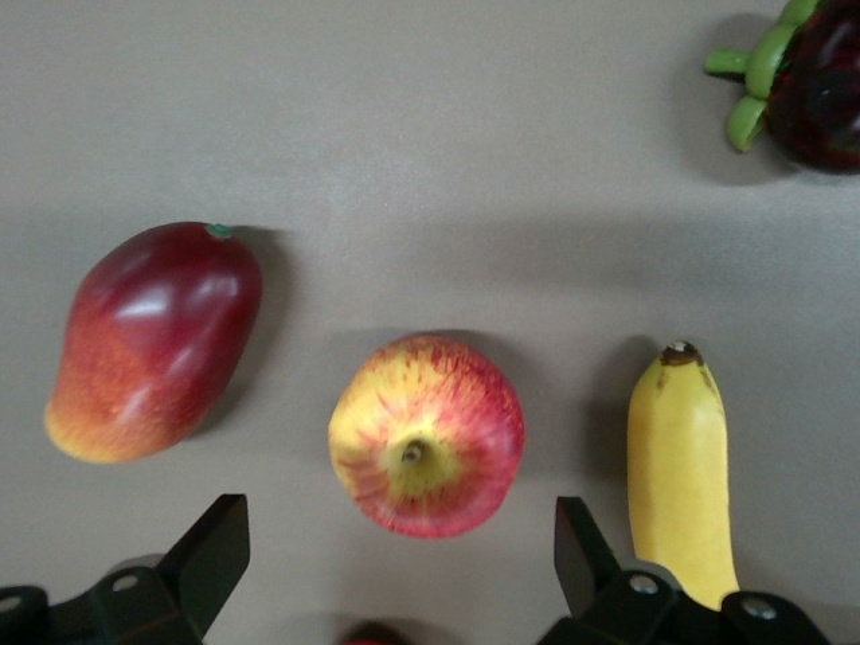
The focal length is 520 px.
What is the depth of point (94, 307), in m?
0.192
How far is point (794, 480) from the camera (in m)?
0.233
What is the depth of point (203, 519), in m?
0.132
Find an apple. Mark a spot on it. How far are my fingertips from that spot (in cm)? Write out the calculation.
Where the fingertips would meet: at (401, 525), depth ≈ 16.4 cm
Apple: at (425, 429), depth ≈ 18.0 cm
Forward = object depth − fingertip depth = 18.0 − 16.4 = 1.6 cm
Right of the fingertips ≈ 0.7 cm
Down from the fingertips ≈ -2.7 cm
Straight-line distance = √(forward² + right² + down²) = √(1.6² + 0.7² + (-2.7)²) = 3.2 cm
